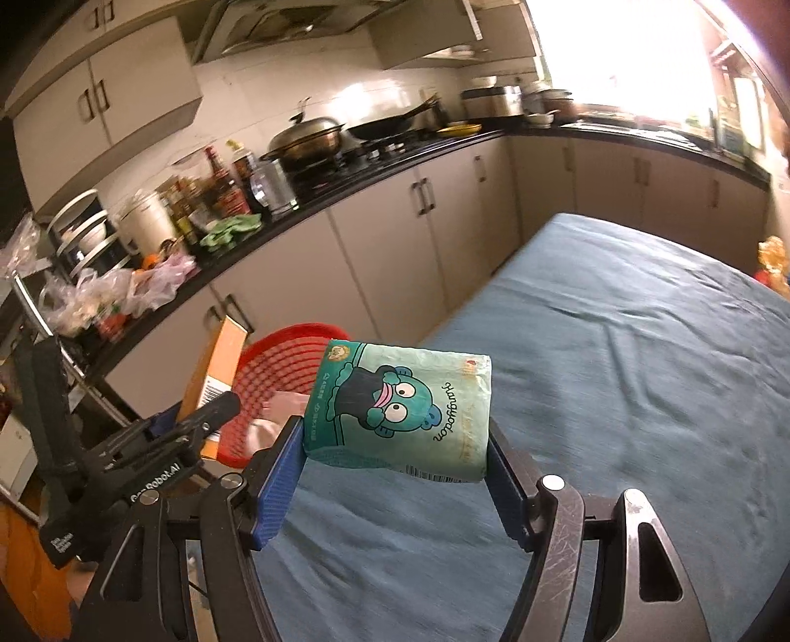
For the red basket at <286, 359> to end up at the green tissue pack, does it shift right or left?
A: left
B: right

B

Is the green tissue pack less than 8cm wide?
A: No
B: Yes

B

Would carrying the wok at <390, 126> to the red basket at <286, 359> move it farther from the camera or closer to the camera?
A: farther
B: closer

B

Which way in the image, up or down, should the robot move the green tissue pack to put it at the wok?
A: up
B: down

A

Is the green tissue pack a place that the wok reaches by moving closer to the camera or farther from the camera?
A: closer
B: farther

A

